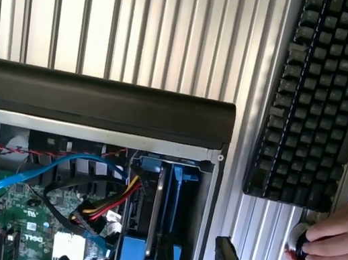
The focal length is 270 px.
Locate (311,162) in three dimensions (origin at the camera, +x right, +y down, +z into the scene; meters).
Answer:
(0.183, 0.043, 0.346)

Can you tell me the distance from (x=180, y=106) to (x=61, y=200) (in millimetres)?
260

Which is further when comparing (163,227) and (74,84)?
(163,227)

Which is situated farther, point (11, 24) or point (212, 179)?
point (11, 24)

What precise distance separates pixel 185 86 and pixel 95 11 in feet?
0.518

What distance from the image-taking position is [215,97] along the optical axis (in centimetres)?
37.3

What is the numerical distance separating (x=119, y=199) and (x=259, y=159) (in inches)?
8.77

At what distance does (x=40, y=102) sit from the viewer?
8.03 inches

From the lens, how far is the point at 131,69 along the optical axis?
37.1cm

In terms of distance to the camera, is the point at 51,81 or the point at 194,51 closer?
the point at 51,81

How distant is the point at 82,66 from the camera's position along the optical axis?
372 millimetres

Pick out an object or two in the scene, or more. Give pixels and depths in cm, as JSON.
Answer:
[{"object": "keyboard", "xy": [308, 95], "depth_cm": 33.6}]

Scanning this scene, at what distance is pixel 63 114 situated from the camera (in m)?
0.205

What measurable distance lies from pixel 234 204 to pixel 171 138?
22.7 centimetres

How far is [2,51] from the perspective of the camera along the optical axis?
37.0 centimetres

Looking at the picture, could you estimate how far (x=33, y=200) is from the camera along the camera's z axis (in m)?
0.366

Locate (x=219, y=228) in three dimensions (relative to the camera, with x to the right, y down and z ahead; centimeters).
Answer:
(6.9, 14.9, 39.2)

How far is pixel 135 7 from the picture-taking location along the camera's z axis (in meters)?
0.363
